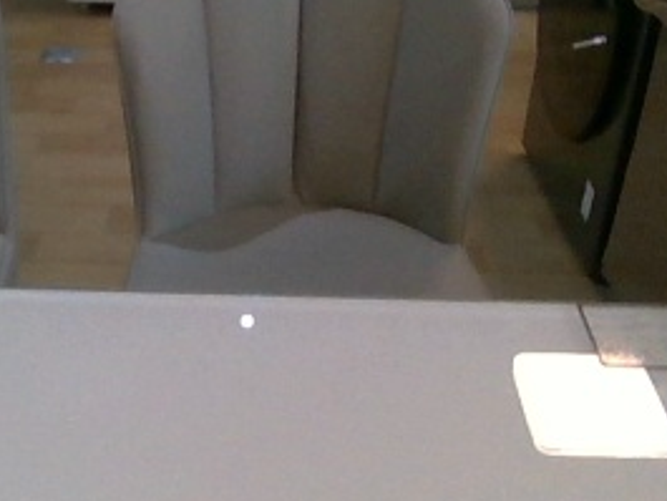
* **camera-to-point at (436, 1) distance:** 3.9 ft
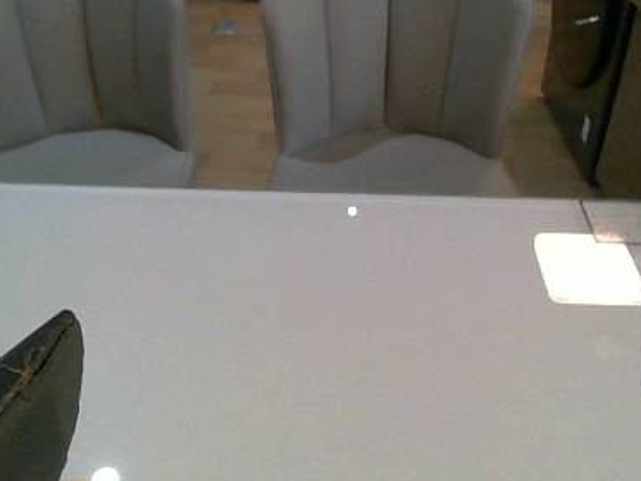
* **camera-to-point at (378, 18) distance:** 4.0 ft
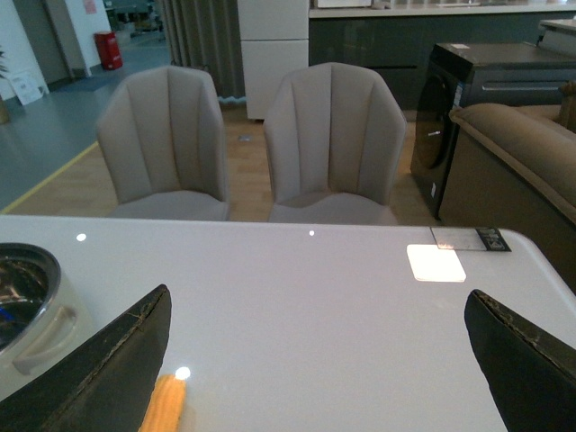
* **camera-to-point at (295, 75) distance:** 3.8 ft
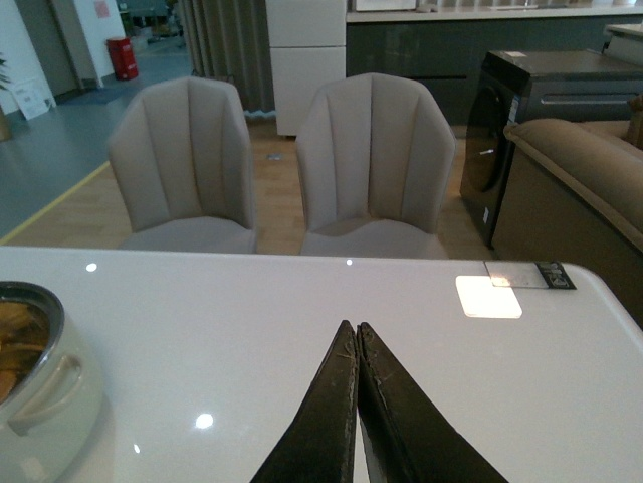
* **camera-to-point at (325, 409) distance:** 0.2 ft
